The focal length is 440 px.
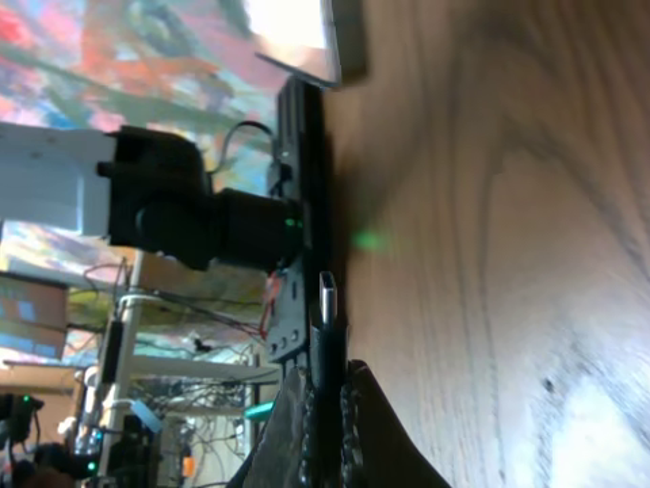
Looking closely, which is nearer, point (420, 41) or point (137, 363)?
point (420, 41)

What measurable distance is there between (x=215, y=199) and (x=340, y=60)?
0.261 metres

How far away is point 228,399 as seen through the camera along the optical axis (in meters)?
2.306

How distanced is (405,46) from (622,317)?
9.52 inches

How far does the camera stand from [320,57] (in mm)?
92

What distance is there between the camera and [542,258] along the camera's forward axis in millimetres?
196

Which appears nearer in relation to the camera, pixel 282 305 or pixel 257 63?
pixel 282 305

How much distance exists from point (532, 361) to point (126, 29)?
92.5 centimetres

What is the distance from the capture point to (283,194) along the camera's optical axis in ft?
1.314

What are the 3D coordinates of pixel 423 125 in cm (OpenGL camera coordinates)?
(6.4, 7.8, -28.8)

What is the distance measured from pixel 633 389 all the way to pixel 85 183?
296 millimetres

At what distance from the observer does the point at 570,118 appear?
196 millimetres

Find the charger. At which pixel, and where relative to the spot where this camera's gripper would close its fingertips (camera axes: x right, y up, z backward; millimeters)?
(325, 319), offset (2, 20, 9)

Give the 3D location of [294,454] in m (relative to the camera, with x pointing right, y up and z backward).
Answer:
(-0.004, -0.031, -0.065)

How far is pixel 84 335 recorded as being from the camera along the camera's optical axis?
214.8 centimetres

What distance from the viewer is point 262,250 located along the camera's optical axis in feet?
1.138

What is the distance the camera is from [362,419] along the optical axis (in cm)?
7.1

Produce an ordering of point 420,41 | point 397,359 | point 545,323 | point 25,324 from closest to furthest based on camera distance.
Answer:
point 545,323 → point 397,359 → point 420,41 → point 25,324
